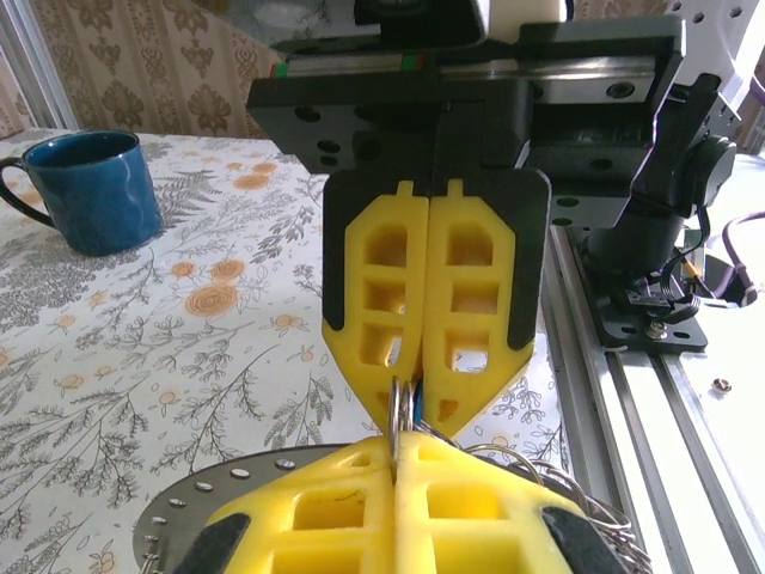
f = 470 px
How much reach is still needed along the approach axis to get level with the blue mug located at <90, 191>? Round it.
30 centimetres.
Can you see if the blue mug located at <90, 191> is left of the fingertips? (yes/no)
Yes.
